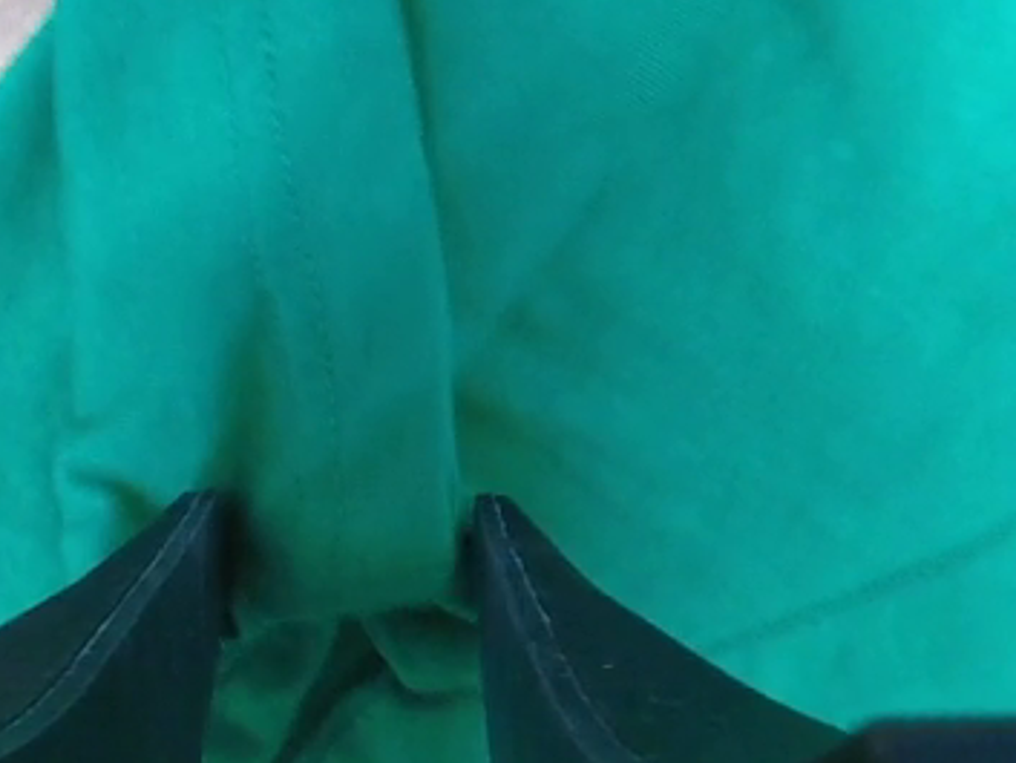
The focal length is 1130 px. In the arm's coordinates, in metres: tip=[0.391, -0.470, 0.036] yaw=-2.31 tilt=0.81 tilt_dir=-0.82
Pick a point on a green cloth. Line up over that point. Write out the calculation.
Green cloth: at (715, 119)
Going straight down, the gripper lands at: (345, 521)
Gap right in the picture ~ 0.052 m
Gap up in the picture ~ 0.054 m
Picture right, in the arm's axes = (cos(yaw), sin(yaw)) = (cos(-2.31), sin(-2.31)) = (-0.674, -0.739)
Picture up, in the arm's axes = (-sin(yaw), cos(yaw)) = (0.739, -0.674)
Move = gap right * picture right + gap up * picture up = 0.052 * (-0.674, -0.739) + 0.054 * (0.739, -0.674) = (0.005, -0.075) m
Goal = tip + move = (0.391, -0.470) + (0.005, -0.075) = (0.396, -0.545) m
Distance to move = sqrt(0.005**2 + (-0.075)**2) = 0.075 m
Lined up before moving (within 0.02 m)? 0.075 >= 0.02, so no
